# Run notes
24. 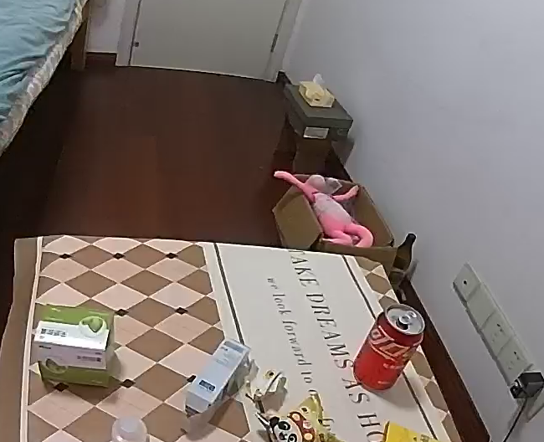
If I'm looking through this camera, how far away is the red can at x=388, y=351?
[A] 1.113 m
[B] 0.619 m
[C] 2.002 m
B
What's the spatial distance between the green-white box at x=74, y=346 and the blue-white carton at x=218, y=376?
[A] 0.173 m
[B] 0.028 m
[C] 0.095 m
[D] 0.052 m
A
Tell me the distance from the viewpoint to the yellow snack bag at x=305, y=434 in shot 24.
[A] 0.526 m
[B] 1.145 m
A
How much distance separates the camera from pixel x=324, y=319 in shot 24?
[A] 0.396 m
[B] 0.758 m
B
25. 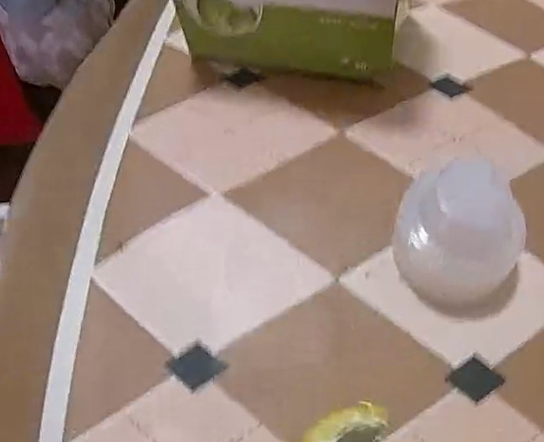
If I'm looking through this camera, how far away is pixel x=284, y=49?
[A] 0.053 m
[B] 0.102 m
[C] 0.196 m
C
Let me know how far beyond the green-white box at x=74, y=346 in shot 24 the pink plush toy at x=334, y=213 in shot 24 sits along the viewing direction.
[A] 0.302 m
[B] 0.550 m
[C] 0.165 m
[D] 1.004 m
D
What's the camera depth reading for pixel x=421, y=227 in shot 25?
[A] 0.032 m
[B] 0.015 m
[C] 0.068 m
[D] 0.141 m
D
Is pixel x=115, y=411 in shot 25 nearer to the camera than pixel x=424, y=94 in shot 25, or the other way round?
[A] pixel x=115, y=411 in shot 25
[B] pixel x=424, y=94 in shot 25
A
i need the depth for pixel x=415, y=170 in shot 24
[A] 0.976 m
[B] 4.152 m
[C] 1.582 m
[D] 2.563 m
C
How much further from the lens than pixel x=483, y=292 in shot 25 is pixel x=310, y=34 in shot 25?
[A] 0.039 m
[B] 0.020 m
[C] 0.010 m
A
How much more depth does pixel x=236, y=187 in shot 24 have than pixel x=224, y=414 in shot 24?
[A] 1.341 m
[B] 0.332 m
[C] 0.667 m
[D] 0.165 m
A
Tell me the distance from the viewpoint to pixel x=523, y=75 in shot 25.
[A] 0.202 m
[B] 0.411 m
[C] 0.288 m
A
